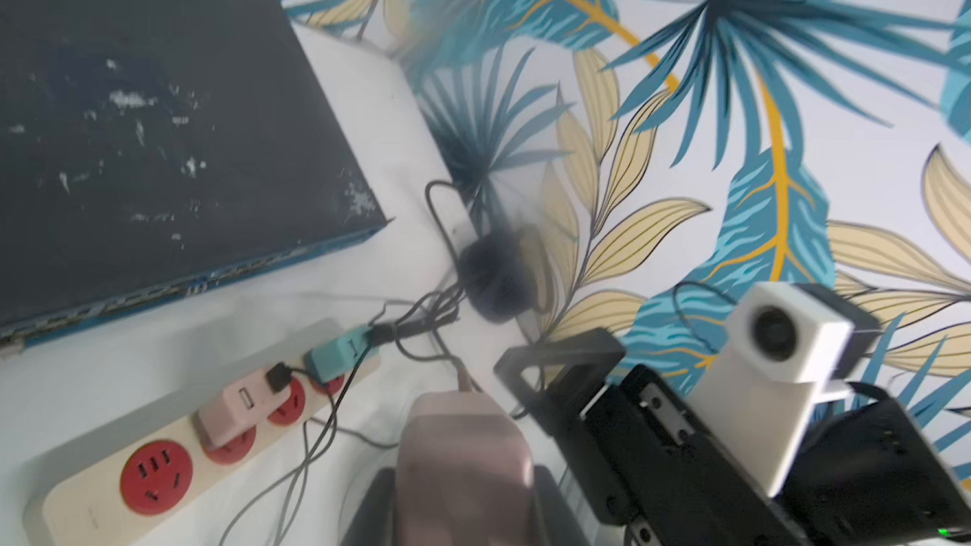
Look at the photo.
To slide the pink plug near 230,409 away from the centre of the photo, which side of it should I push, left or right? Right.
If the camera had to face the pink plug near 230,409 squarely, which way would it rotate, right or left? Left.
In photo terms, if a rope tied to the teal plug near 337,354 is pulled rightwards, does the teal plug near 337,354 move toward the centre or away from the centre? Toward the centre.
